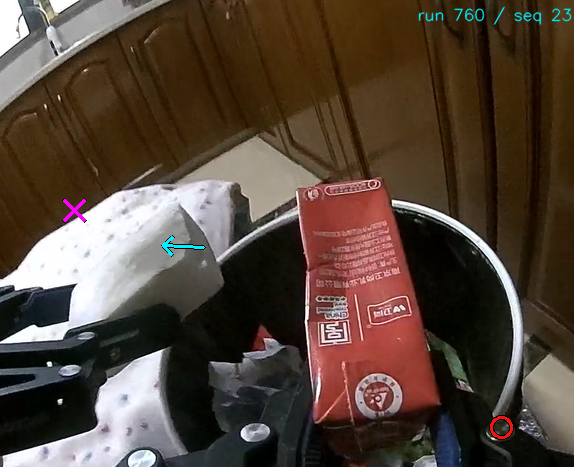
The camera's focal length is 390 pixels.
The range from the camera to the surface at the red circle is 66mm.
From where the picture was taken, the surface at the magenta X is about 1533mm away.
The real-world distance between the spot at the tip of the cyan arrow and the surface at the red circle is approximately 146mm.
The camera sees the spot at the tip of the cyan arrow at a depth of 165mm.
